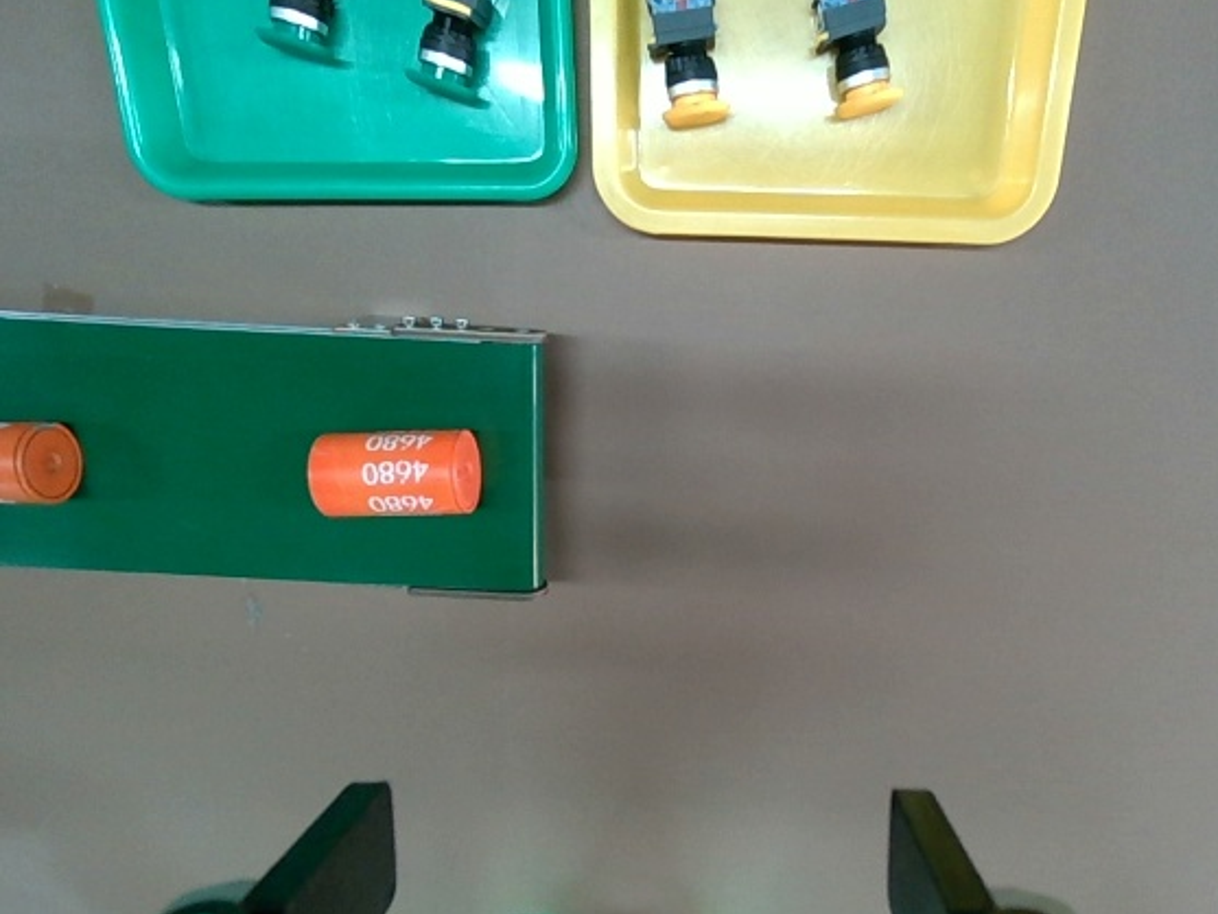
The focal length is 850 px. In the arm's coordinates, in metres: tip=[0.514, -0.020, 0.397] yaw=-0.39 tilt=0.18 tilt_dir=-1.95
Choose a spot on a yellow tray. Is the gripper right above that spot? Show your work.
Yellow tray: at (829, 182)
Where the gripper would land: (680, 413)
Offset right in the picture ≈ 0.092 m
Offset up in the picture ≈ 0.139 m
Picture right, in the arm's axes = (cos(yaw), sin(yaw)) = (cos(-0.39), sin(-0.39)) = (0.925, -0.380)
Picture up, in the arm's axes = (-sin(yaw), cos(yaw)) = (0.380, 0.925)
Move = offset right × picture right + offset up × picture up = 0.092 × (0.925, -0.380) + 0.139 × (0.380, 0.925) = (0.138, 0.094) m
Goal = tip + move = (0.514, -0.020) + (0.138, 0.094) = (0.652, 0.074) m
Distance to move = √(0.138² + 0.094²) = 0.167 m
Lined up (within 0.02 m)? 0.167 ≥ 0.02, so no
